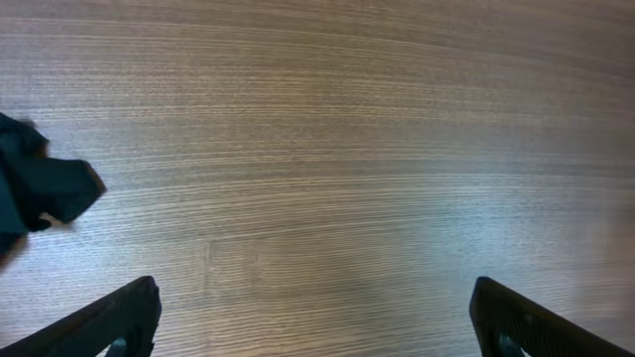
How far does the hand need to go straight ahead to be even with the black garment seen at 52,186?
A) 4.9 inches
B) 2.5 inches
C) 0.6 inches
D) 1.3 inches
A) 4.9 inches
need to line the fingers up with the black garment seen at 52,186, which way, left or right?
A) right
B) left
B) left
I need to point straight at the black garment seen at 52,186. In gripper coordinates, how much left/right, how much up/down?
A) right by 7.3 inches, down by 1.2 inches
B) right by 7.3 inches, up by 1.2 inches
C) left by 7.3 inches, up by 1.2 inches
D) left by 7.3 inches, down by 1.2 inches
D) left by 7.3 inches, down by 1.2 inches
